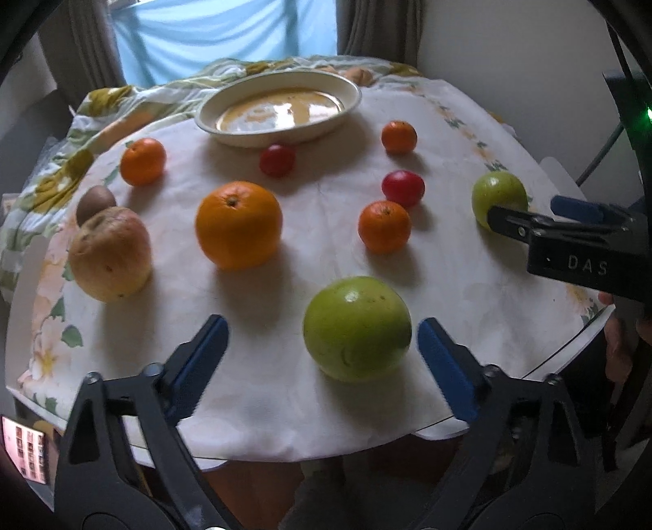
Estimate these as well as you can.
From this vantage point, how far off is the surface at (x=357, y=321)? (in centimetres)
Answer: about 9.6 centimetres
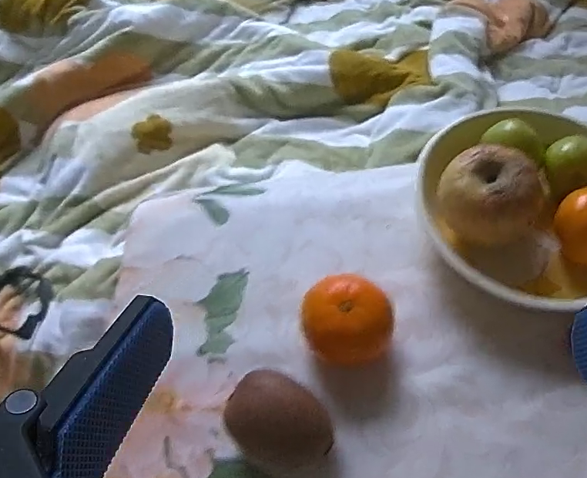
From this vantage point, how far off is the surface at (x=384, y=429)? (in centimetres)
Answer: about 26.6 centimetres
